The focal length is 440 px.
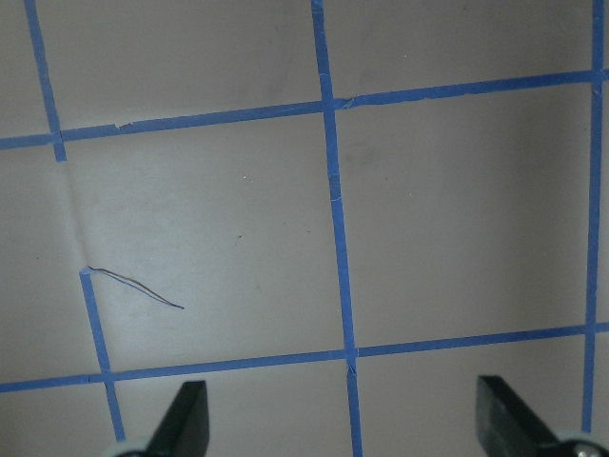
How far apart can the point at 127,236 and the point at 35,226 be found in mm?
86

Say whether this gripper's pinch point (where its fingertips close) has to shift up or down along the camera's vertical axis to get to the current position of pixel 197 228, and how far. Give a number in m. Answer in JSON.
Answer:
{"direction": "up", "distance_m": 0.058}

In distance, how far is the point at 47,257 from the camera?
1.383 ft

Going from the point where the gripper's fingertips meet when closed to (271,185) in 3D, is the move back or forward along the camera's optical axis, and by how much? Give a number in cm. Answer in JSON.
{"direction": "forward", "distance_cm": 24.8}

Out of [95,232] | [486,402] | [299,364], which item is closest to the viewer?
[486,402]

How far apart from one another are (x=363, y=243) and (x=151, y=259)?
20.2cm

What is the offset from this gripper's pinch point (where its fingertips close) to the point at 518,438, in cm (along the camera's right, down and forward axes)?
(4.4, -0.2, -4.4)

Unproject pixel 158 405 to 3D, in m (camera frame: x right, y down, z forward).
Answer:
(-0.152, 0.182, 0.455)

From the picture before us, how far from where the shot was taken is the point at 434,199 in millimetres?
411

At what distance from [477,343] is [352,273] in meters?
0.145

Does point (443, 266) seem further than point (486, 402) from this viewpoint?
Yes

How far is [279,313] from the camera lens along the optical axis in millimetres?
434

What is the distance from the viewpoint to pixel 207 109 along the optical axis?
15.49 inches

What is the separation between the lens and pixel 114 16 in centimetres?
37.7

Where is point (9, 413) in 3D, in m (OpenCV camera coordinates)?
(-0.309, 0.193, 0.457)

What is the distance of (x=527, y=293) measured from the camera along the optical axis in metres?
0.430

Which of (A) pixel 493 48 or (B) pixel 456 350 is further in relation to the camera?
(B) pixel 456 350

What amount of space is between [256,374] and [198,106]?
0.266m

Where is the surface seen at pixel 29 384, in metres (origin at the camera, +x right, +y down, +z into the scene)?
(-0.282, 0.159, 0.449)

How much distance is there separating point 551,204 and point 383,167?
161mm

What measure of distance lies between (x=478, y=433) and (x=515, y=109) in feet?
1.083

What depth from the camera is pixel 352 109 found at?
0.394m

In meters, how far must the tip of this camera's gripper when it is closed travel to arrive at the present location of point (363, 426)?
0.338

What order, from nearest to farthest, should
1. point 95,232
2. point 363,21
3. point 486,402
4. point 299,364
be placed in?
point 486,402 < point 363,21 < point 95,232 < point 299,364

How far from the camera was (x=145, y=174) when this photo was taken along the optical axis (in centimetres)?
40.5

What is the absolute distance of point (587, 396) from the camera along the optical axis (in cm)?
45.3
